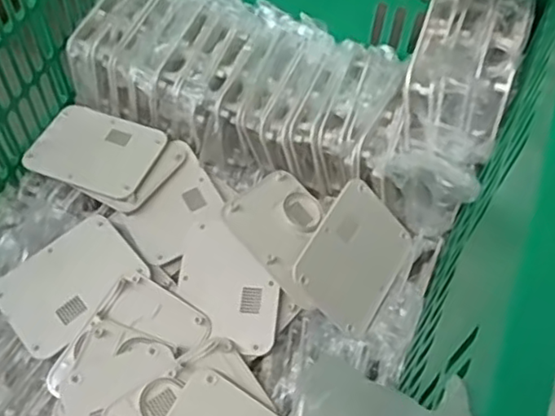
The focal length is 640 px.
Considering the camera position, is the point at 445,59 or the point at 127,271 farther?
the point at 127,271

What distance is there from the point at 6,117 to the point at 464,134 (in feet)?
1.37

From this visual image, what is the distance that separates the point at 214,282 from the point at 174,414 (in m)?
0.14

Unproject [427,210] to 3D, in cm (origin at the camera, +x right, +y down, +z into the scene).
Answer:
(14.2, 0.3, 62.0)

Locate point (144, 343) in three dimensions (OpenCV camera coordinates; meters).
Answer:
(-0.115, 0.117, 0.547)

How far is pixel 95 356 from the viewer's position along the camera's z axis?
532mm

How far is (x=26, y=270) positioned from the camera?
0.59 metres

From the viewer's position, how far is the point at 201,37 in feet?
2.19

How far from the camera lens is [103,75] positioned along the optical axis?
675 mm

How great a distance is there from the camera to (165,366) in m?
0.53

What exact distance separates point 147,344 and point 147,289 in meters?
0.06

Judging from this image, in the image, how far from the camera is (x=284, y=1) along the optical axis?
2.204 ft

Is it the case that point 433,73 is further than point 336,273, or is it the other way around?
point 336,273

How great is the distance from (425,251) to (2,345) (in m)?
0.41

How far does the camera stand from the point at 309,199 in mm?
628

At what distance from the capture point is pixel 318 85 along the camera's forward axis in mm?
652

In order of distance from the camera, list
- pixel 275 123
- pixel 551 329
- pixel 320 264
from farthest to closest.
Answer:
pixel 275 123 → pixel 320 264 → pixel 551 329

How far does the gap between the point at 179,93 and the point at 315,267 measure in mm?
223

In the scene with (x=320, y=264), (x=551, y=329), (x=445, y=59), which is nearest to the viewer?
(x=551, y=329)

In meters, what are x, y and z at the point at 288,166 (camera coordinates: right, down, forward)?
(0.011, -0.041, 0.641)

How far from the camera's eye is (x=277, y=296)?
58.3 centimetres

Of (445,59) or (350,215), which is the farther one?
(350,215)

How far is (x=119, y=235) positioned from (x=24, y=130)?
15.0 cm
